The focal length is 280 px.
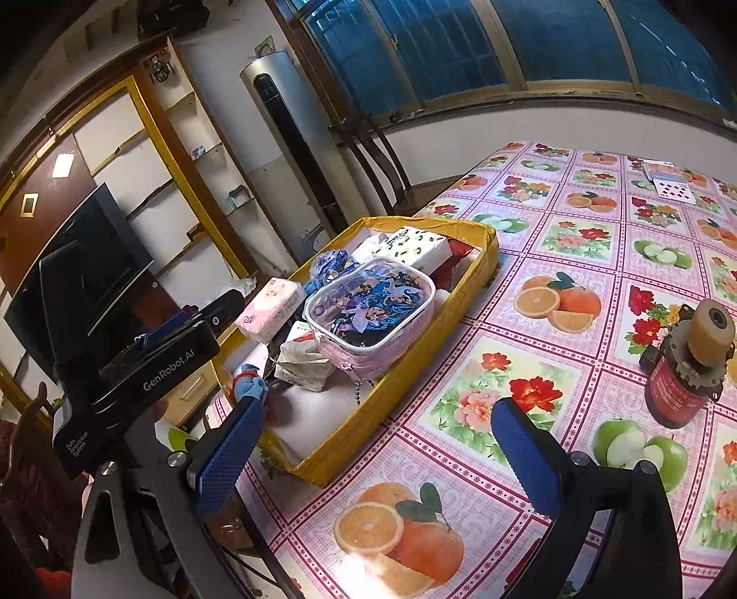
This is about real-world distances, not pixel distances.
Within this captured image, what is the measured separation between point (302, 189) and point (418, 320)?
2142 mm

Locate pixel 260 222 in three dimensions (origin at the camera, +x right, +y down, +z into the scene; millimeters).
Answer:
(-854, -704, 1896)

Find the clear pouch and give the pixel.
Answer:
(373, 314)

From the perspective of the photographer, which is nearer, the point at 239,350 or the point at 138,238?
the point at 239,350

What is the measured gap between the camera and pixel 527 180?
0.426m

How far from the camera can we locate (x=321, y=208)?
1.881 metres

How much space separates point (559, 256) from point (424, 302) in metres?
0.199

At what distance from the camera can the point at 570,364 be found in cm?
18.6

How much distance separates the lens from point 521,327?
23.5 cm

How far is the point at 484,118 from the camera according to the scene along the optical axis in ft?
3.603

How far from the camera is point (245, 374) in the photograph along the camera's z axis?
0.264m

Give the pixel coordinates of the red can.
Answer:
(677,396)

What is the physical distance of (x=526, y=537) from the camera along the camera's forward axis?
11.3 cm

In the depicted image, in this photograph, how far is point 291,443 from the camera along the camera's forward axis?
0.230 meters

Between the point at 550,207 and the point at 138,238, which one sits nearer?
the point at 550,207

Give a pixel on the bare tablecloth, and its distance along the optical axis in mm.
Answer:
[544,240], 307 mm

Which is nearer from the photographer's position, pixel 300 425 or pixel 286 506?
pixel 286 506

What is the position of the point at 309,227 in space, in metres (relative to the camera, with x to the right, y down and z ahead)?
(-0.539, -0.729, 2.175)

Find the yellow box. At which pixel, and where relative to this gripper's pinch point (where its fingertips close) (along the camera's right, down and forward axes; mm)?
(406,383), offset (23, 16, 95)

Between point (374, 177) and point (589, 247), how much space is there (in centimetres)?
108.1

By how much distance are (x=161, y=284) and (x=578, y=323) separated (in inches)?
85.67
